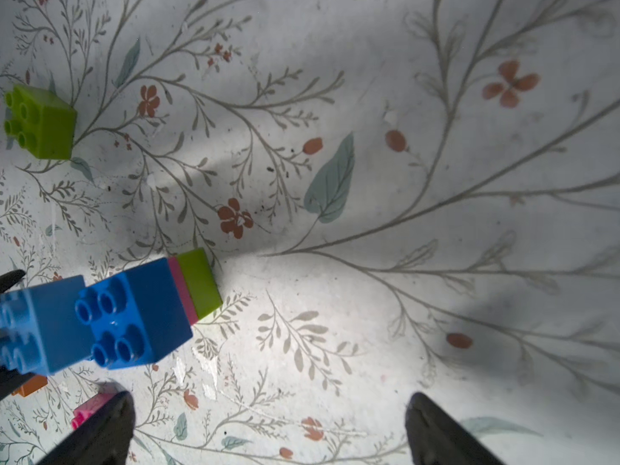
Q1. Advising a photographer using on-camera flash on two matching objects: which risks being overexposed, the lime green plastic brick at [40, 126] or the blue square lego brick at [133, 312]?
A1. the blue square lego brick

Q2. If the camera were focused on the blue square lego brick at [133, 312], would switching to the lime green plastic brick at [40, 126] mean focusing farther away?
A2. yes

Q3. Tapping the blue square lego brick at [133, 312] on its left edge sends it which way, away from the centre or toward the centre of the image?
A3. toward the centre

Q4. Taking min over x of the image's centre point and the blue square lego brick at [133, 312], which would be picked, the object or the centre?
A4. the object

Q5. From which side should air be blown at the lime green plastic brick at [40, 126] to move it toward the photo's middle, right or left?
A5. left

